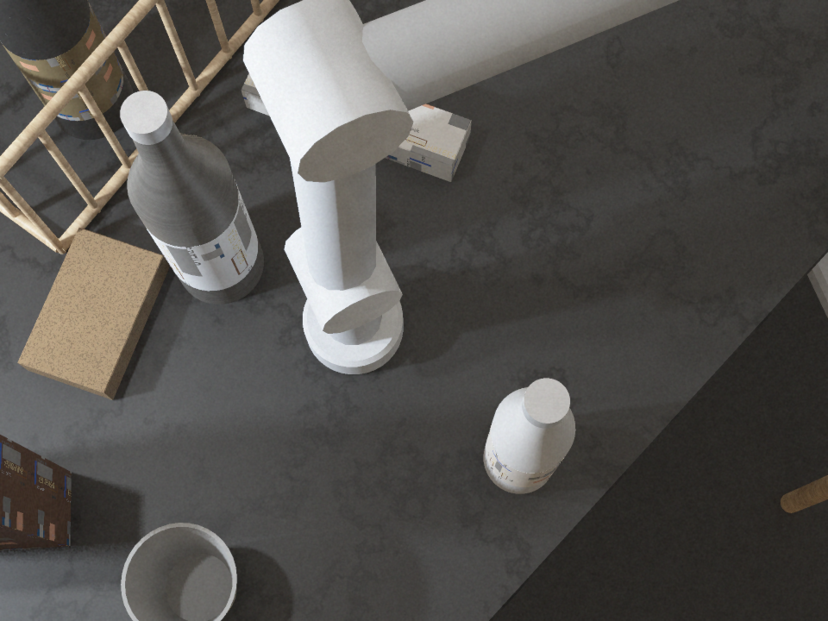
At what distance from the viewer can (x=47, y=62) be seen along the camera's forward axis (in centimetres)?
93.9

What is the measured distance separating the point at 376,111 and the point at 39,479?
1.582 ft

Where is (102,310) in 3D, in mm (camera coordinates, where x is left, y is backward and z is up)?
(263, -1002, 0)

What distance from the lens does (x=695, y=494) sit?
1697mm

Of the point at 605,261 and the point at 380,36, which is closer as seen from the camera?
the point at 380,36

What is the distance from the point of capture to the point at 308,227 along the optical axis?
2.440 feet

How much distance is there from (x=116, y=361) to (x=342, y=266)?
29.1 cm

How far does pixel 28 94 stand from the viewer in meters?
1.091

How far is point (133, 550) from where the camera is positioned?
88.9 cm

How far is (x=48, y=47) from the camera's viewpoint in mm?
919

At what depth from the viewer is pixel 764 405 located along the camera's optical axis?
173.2 centimetres

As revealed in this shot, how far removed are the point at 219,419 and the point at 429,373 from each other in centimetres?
18.3

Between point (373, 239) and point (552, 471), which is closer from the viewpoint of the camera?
point (373, 239)

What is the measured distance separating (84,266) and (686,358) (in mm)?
521

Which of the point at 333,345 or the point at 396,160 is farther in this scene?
the point at 396,160

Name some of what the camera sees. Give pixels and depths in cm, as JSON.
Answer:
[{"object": "bottle", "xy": [530, 436], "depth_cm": 81.9}, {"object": "cup", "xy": [179, 575], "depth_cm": 96.5}]

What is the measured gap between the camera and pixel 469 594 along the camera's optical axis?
3.160 feet

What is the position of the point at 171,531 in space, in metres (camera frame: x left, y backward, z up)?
(0.184, -0.902, -0.168)
